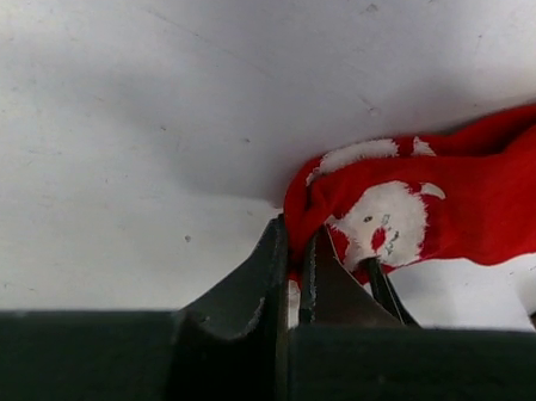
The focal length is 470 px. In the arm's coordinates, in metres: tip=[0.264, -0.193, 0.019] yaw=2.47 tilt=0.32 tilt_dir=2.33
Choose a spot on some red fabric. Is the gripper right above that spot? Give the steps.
Red fabric: at (503, 185)
Where the gripper would land: (292, 198)
Gap right in the picture ≈ 0.068 m
Gap up in the picture ≈ 0.004 m
Picture right, in the arm's axes = (cos(yaw), sin(yaw)) = (cos(2.47), sin(2.47)) = (-0.783, 0.622)
Picture up, in the arm's axes = (-sin(yaw), cos(yaw)) = (-0.622, -0.783)
Move = gap right × picture right + gap up × picture up = 0.068 × (-0.783, 0.622) + 0.004 × (-0.622, -0.783) = (-0.056, 0.039) m
New position = tip + move = (0.264, -0.193) + (-0.056, 0.039) = (0.208, -0.154) m
Length of the move = √((-0.056)² + 0.039²) = 0.068 m
Lined up (within 0.02 m)? 0.068 ≥ 0.02, so no
